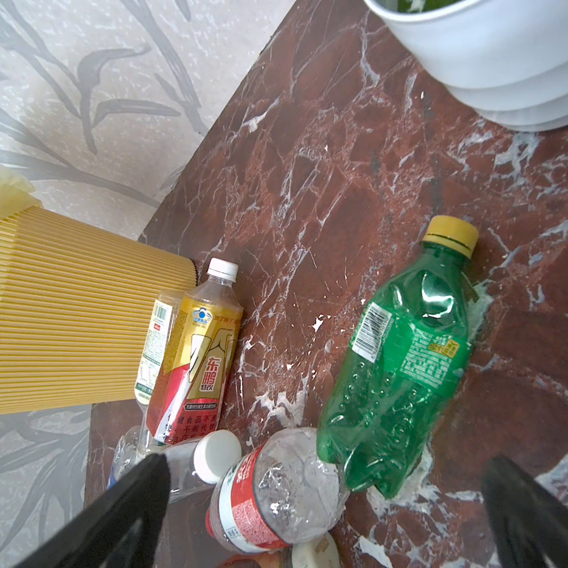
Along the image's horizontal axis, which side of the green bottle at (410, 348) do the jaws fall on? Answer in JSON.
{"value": "left"}

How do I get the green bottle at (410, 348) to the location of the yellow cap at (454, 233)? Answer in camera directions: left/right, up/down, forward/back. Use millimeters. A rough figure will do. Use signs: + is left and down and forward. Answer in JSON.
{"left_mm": -24, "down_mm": -64, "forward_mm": -6}

